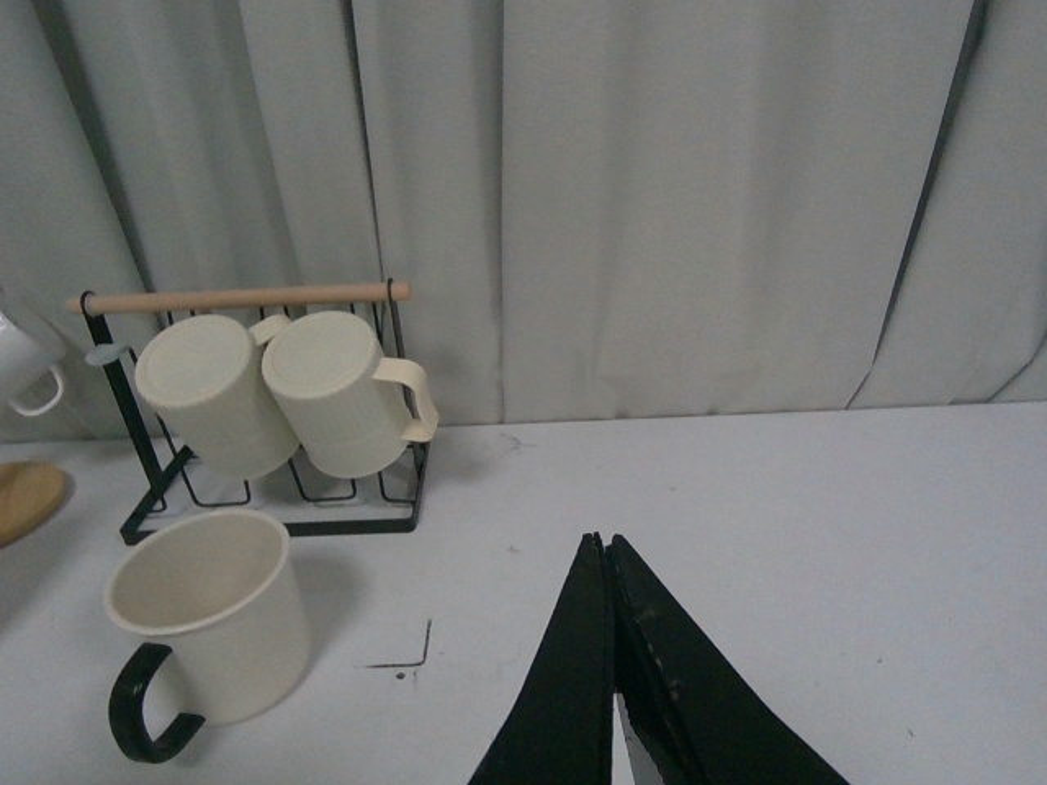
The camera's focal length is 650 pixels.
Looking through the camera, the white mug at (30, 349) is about 18 inches away.
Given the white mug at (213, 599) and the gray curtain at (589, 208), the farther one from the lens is the gray curtain.
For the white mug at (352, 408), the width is 3 inches.
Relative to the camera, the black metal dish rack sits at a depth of 20 inches.
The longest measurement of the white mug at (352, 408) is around 5 inches.
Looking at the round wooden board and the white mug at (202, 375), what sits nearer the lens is the white mug.
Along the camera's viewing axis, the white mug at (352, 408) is 16 inches out.
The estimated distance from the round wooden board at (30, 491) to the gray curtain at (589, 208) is 20 inches.
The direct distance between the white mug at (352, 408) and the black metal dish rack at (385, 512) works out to 5 inches.
